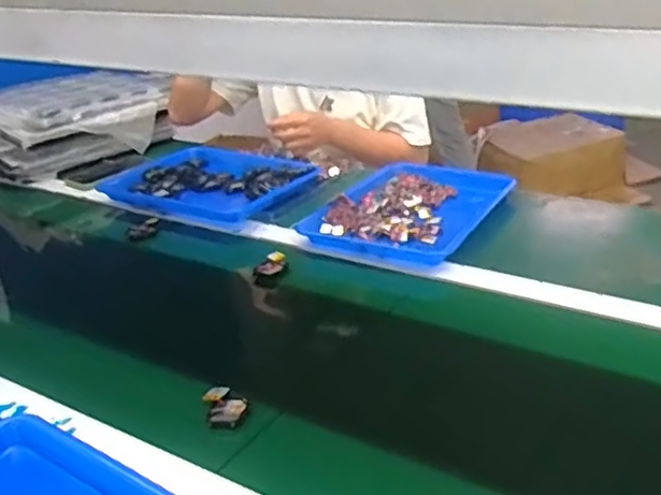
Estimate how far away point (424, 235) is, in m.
1.106
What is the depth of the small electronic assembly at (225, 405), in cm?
70.9
